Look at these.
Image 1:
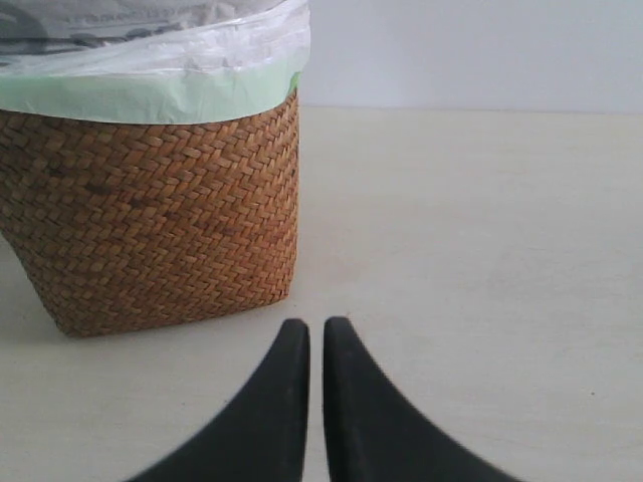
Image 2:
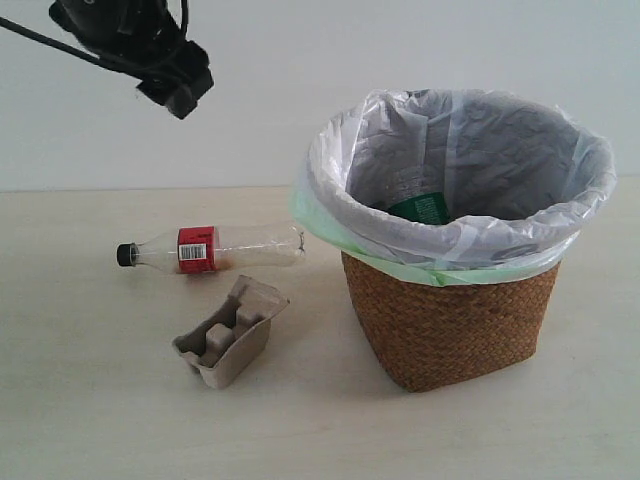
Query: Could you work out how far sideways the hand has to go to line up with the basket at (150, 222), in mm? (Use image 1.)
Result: 93 to the left
